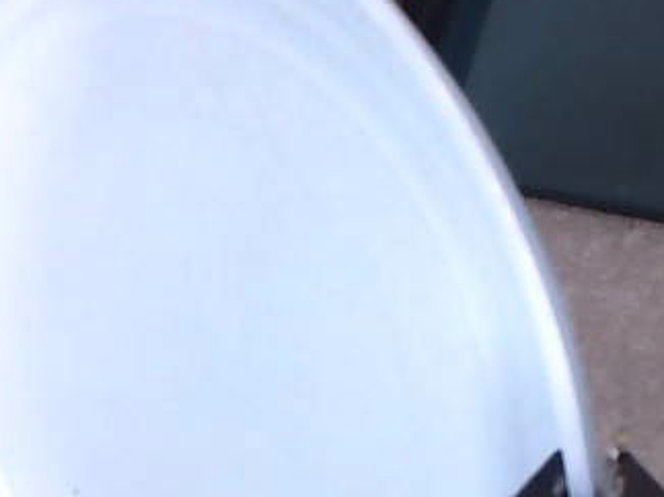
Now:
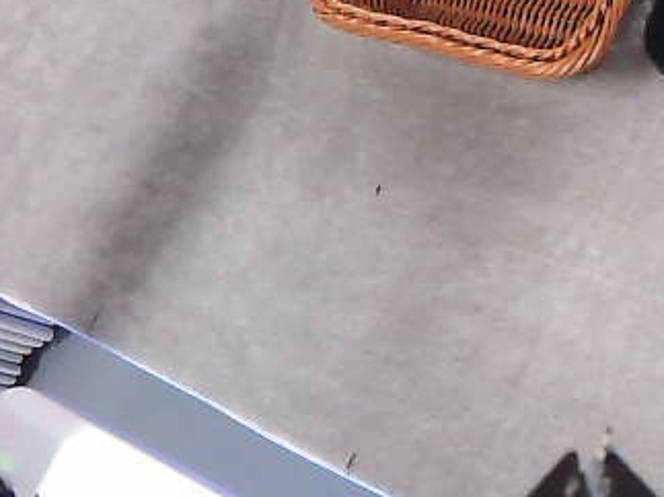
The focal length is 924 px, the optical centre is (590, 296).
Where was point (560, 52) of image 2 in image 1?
hidden
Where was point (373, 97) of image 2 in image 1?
hidden
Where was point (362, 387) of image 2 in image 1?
out of view
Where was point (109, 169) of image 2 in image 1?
out of view
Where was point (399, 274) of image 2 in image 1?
hidden
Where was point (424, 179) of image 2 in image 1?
hidden
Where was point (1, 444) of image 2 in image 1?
out of view
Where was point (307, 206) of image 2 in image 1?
out of view
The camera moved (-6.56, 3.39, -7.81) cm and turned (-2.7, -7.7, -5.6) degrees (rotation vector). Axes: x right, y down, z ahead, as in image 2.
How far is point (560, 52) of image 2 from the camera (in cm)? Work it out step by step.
Same point in image 1: hidden, so can't triangulate
Estimated depth ≈ 44.9 cm
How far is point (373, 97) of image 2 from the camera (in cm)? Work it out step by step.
Same point in image 1: hidden, so can't triangulate
Estimated depth ≈ 56.8 cm
